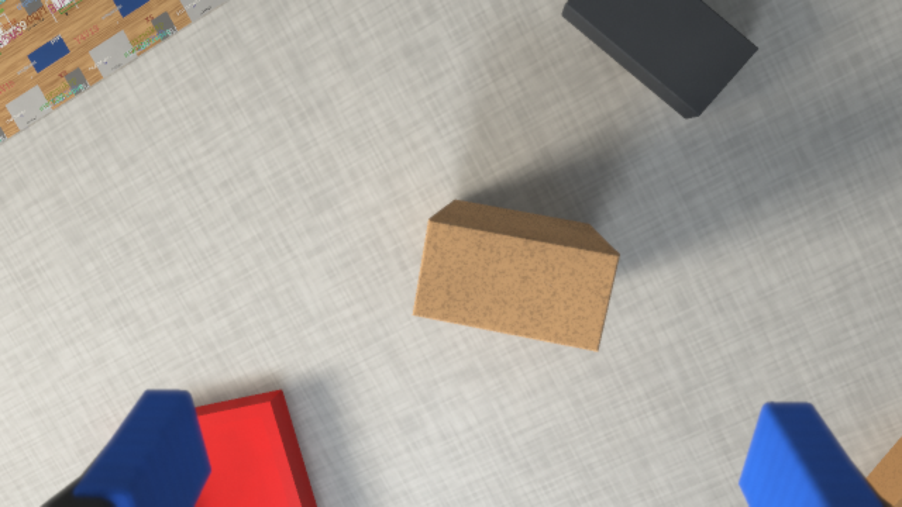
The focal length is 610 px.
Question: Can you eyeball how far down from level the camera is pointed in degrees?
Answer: 79

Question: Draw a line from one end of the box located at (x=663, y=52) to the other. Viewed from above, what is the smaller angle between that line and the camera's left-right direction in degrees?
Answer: 39

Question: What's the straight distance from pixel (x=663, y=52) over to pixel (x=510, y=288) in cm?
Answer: 14.6

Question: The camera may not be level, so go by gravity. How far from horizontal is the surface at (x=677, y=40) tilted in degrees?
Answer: 0

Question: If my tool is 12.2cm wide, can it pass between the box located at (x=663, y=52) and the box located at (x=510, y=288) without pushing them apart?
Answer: No

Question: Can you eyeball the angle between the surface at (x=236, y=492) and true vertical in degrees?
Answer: 90

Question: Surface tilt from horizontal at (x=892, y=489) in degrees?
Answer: 90

